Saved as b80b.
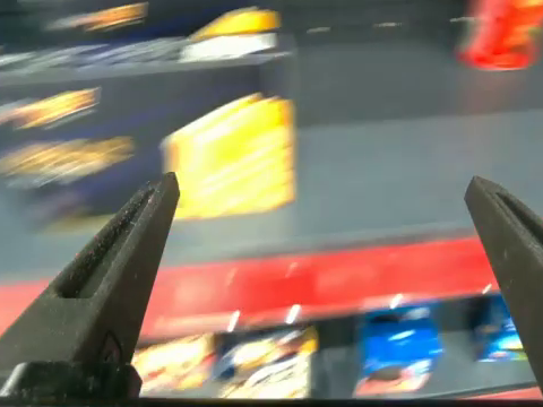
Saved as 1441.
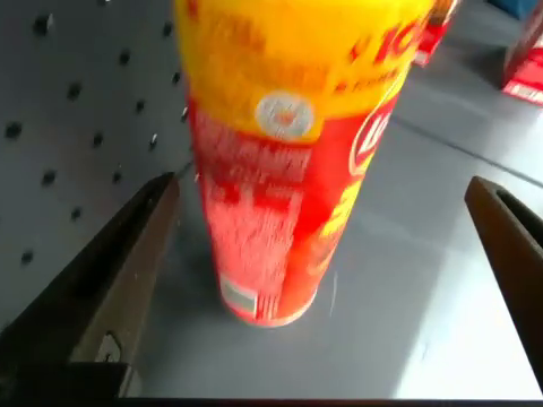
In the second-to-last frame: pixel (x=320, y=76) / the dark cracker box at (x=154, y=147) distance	21.2 cm.
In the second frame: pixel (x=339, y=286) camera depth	24.1 cm.
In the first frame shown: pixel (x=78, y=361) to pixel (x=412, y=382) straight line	54.7 cm.
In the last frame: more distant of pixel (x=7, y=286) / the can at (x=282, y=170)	Pixel (x=7, y=286).
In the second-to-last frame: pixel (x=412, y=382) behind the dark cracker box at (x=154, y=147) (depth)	29.4 cm.
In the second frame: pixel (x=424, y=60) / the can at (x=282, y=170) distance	34.8 cm.
